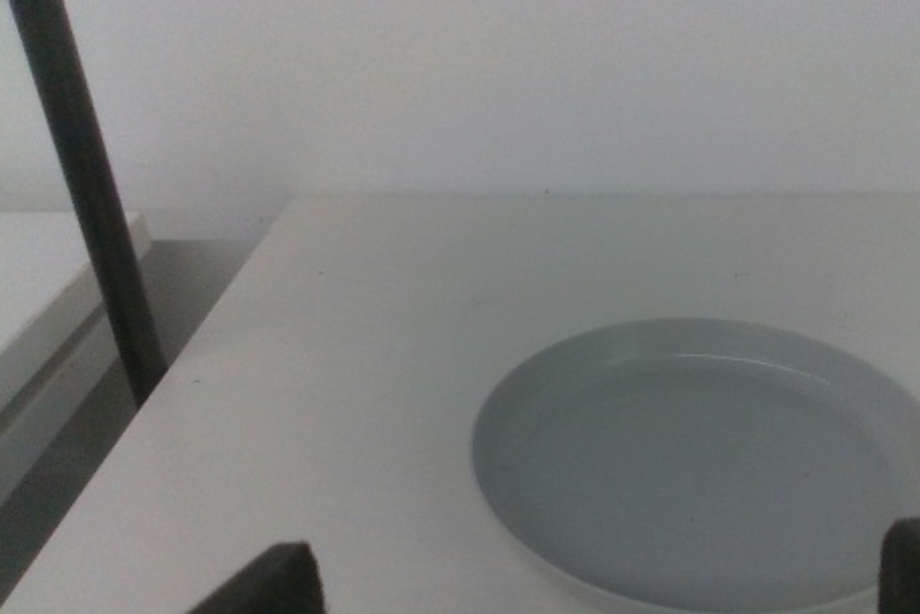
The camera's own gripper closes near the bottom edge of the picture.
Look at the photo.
- Exercise: find the lateral displacement from the fingertips to the dark post near (87, 202). Measure in millimeters. Number only. Use signs: + is left.
= 213
- How far past the fingertips, in the pointing direction, is the dark post near (87, 202) (millimeters)? Number only.
= 288
